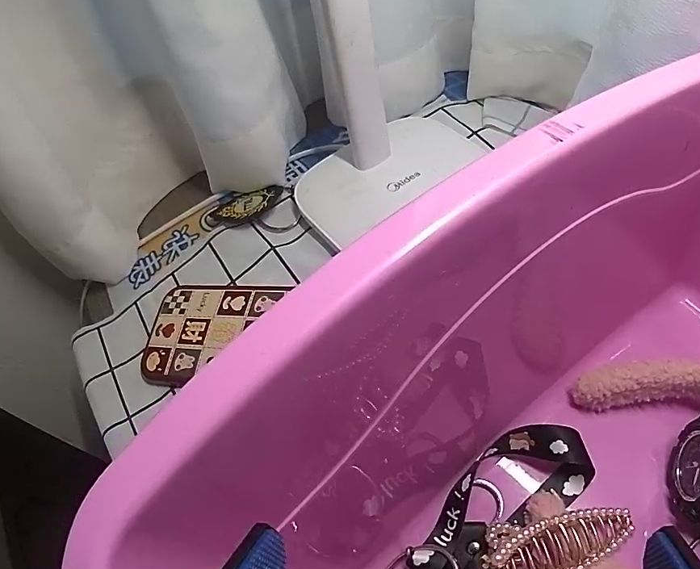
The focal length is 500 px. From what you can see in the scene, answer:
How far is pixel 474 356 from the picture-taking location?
0.171 m

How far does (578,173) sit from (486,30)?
0.924ft

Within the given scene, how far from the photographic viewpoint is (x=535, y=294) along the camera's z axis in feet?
0.557

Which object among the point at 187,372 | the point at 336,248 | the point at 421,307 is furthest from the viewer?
the point at 336,248

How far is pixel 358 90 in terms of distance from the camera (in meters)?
0.320

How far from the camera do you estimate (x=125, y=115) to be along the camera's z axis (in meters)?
0.382

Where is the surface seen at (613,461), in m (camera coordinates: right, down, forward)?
(0.146, 0.096, 0.235)

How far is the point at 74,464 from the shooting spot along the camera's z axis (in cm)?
56.7

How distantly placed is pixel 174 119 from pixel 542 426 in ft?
1.250

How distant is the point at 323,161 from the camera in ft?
1.307

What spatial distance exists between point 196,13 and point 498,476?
0.337 metres

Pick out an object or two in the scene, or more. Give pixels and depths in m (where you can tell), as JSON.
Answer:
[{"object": "pearl hair clip", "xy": [559, 550]}, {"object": "checked cloth", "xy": [111, 357], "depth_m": 0.355}, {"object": "pink plastic tub", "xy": [433, 276], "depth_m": 0.126}, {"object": "patterned phone case", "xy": [207, 332], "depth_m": 0.341}]

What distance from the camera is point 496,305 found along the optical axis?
157 millimetres

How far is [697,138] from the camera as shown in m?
0.170

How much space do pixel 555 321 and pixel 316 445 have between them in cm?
12.2

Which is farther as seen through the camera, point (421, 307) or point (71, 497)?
point (71, 497)

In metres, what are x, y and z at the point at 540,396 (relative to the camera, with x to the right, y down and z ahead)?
(0.106, 0.062, 0.258)

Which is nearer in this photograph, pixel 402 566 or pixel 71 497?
pixel 402 566
